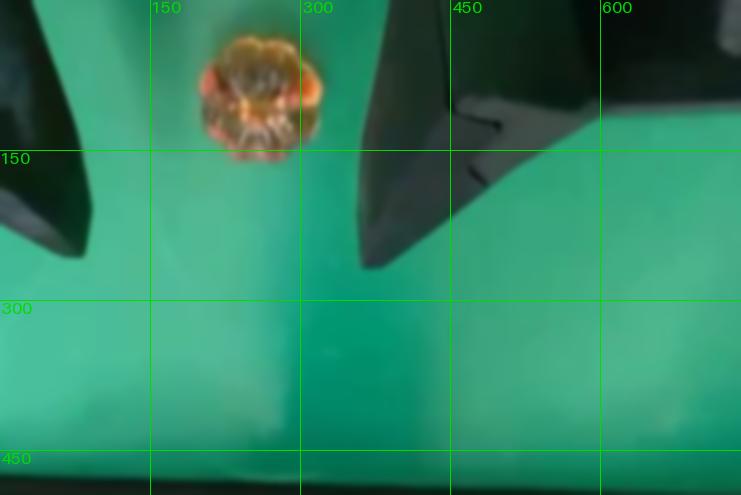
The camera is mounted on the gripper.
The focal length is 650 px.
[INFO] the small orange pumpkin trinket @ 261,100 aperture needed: 0.9 inches
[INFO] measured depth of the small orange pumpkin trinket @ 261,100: 4.7 inches
